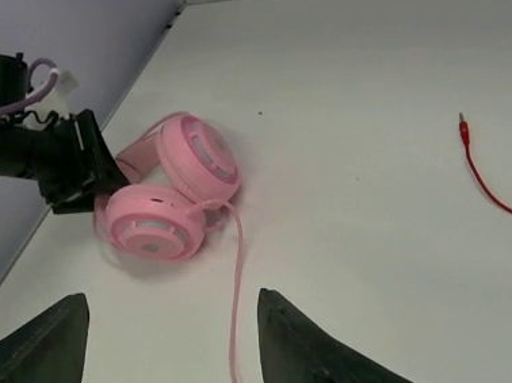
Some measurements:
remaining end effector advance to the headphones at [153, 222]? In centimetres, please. About 26.7 cm.
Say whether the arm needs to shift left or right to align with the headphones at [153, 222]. I'd say left.
